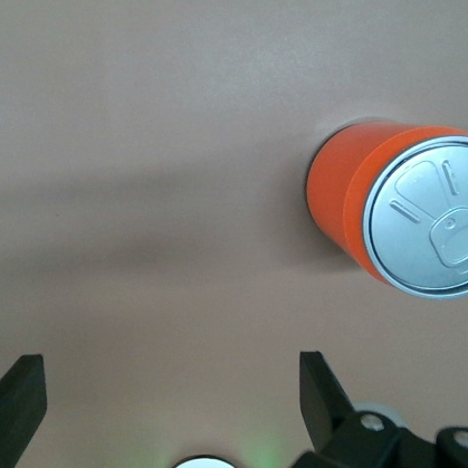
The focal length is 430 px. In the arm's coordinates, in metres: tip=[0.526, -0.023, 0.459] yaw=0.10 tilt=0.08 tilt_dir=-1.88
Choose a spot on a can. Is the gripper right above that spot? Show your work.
Can: pixel (426, 204)
Spot straight below the gripper: (201, 181)
Error right in the image ≈ 0.225 m
Error up in the image ≈ 0.005 m, ignoring height (the point only appears below the landing spot because of the viewpoint)
Image right, in the arm's axes = (cos(yaw), sin(yaw)) = (cos(0.10), sin(0.10)) = (0.995, 0.100)
Image up, in the arm's axes = (-sin(yaw), cos(yaw)) = (-0.100, 0.995)
Move = error right × image right + error up × image up = 0.225 × (0.995, 0.100) + 0.005 × (-0.100, 0.995) = (0.223, 0.027) m
Target = tip + move = (0.526, -0.023) + (0.223, 0.027) = (0.749, 0.004) m
Length of the move = √(0.223² + 0.027²) = 0.225 m
Lined up (within 0.02 m)? 0.225 ≥ 0.02, so no
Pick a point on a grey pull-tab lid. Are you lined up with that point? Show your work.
Grey pull-tab lid: pixel (448, 210)
Spot straight below the gripper: (201, 181)
Error right in the image ≈ 0.247 m
Error up in the image ≈ -0.002 m
Image right, in the arm's axes = (cos(yaw), sin(yaw)) = (cos(0.10), sin(0.10)) = (0.995, 0.100)
Image up, in the arm's axes = (-sin(yaw), cos(yaw)) = (-0.100, 0.995)
Move = error right × image right + error up × image up = 0.247 × (0.995, 0.100) + (-0.002) × (-0.100, 0.995) = (0.246, 0.023) m
Target = tip + move = (0.526, -0.023) + (0.246, 0.023) = (0.772, 0.000) m
Length of the move = √(0.246² + 0.023²) = 0.247 m
Lined up (within 0.02 m)? 0.247 ≥ 0.02, so no
